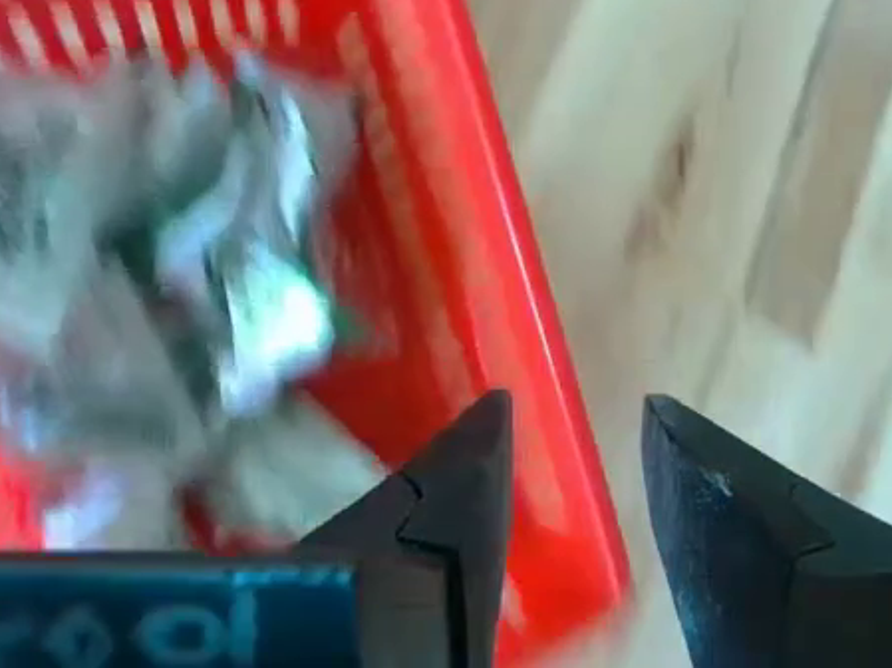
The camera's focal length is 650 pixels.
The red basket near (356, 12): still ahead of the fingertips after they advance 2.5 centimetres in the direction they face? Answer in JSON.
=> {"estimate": true}
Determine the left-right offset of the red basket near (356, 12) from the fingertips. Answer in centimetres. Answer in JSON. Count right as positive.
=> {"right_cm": -4.8}
